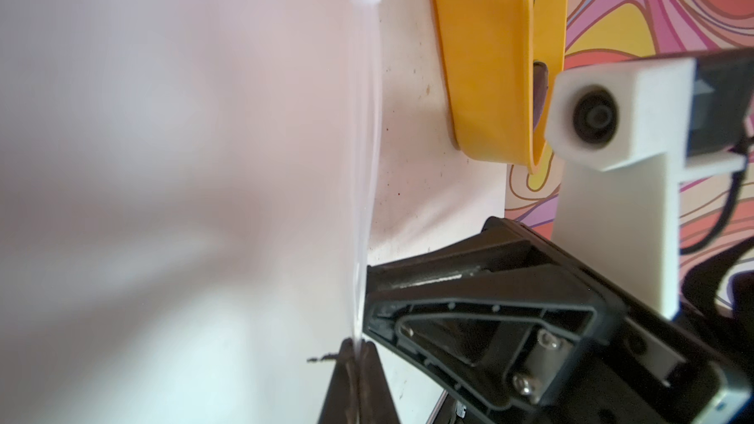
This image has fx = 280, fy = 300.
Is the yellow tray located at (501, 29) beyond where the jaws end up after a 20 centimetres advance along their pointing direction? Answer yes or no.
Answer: no
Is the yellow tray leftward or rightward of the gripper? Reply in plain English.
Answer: In the photo, the yellow tray is found to the right of the gripper.
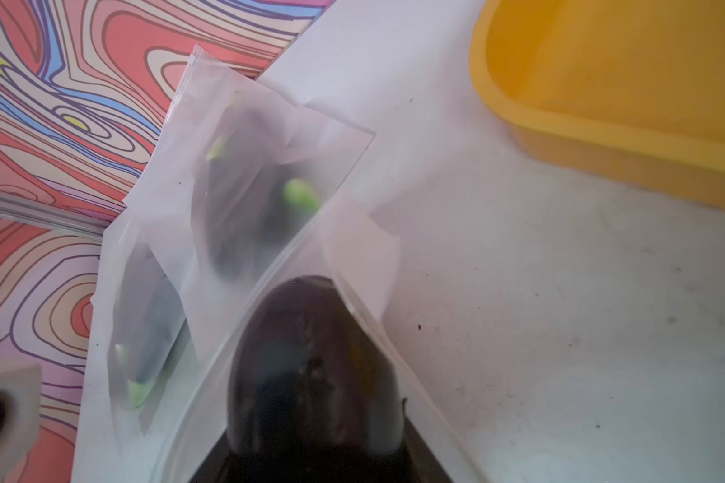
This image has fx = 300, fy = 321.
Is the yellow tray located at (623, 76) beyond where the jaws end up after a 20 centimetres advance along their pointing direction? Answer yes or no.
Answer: no
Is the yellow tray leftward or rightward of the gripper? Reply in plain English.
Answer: In the photo, the yellow tray is found to the right of the gripper.
